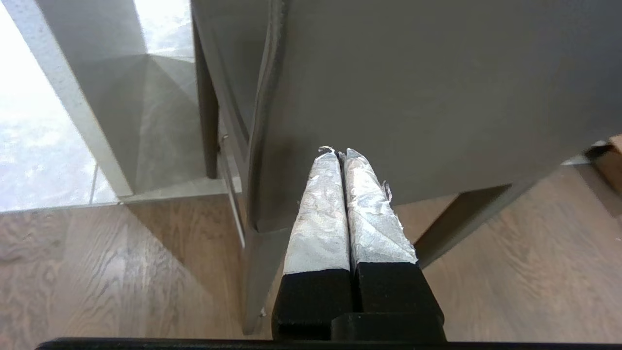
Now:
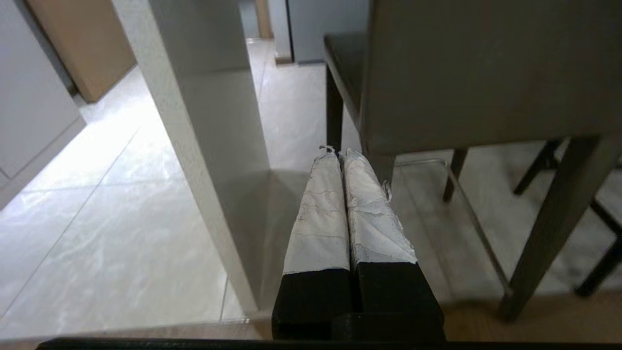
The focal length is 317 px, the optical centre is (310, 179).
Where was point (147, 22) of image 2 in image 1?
out of view
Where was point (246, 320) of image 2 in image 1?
[119, 203]
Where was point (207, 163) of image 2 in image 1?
[47, 16]
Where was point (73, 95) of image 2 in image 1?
out of view
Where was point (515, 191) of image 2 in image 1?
hidden
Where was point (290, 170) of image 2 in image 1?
[171, 57]
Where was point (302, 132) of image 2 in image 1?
[187, 16]
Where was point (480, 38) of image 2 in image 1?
out of view
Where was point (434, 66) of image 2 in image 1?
out of view
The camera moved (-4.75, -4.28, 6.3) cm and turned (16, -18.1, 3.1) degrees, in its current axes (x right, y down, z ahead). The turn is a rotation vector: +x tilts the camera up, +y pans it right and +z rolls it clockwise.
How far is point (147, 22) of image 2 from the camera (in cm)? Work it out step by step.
Match in image 1: out of view, so can't triangulate
Depth by eye: about 36.4 cm
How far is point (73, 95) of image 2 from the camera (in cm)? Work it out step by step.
Match in image 1: out of view, so can't triangulate
Depth by eye: about 197.0 cm
